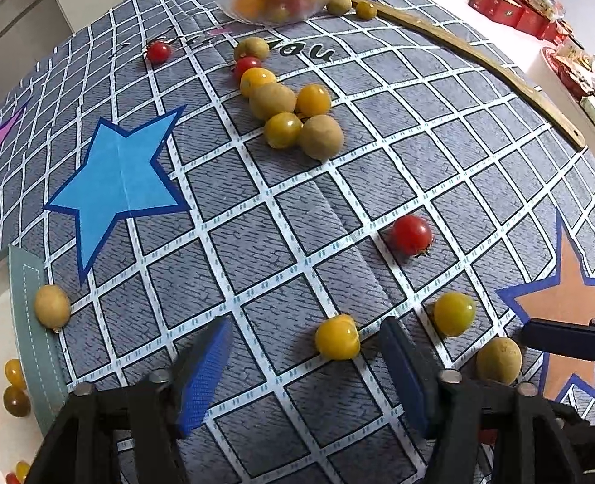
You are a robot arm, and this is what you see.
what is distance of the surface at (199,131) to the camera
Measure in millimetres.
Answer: 164 millimetres
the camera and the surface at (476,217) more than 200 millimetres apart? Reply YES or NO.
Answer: NO
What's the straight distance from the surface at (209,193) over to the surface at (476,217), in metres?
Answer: 0.156 metres
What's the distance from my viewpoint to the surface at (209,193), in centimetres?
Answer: 14.9 centimetres
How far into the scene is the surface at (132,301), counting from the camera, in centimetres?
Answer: 12.9 centimetres
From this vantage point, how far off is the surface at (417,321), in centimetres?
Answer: 12.5 centimetres
